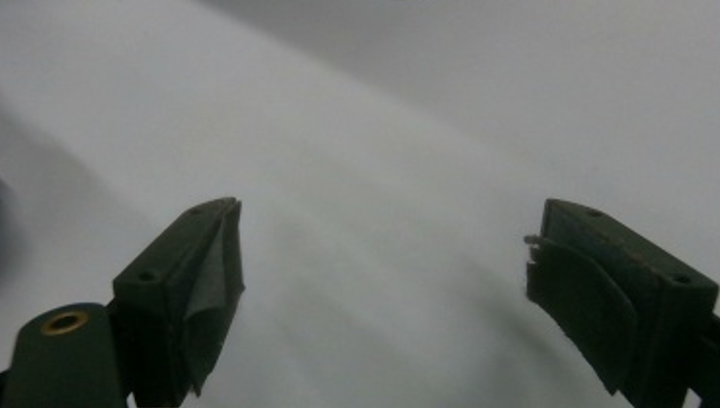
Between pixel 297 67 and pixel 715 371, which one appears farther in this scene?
pixel 297 67

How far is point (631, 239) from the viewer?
75 millimetres

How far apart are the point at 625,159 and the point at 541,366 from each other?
0.079m

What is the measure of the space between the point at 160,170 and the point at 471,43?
0.130 meters

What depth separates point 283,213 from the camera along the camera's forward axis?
0.133 metres

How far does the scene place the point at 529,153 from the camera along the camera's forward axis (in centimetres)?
14.6

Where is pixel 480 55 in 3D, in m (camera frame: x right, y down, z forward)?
(0.049, -0.060, 0.171)

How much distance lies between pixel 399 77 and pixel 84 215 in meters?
0.120

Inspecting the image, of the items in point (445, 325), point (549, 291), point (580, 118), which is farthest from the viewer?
point (580, 118)

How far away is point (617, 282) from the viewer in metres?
0.073

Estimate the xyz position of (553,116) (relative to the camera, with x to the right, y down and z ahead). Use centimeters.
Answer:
(7.0, -3.2, 15.4)

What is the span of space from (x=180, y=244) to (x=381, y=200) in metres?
0.074

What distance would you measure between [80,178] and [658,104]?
0.679ft

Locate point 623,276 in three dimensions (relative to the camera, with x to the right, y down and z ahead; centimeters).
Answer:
(4.4, 1.2, 7.2)

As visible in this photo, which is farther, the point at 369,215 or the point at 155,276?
the point at 369,215

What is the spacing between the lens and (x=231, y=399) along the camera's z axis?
0.106 metres

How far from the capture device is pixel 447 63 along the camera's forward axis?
168 mm

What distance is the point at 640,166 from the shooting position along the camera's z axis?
0.470 feet

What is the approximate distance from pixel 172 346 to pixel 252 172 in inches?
3.28

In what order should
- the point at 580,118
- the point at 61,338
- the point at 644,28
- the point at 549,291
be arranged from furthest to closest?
the point at 644,28, the point at 580,118, the point at 549,291, the point at 61,338

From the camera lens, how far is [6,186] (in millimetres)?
137

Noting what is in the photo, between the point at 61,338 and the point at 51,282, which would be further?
the point at 51,282

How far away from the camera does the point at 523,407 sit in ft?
0.349
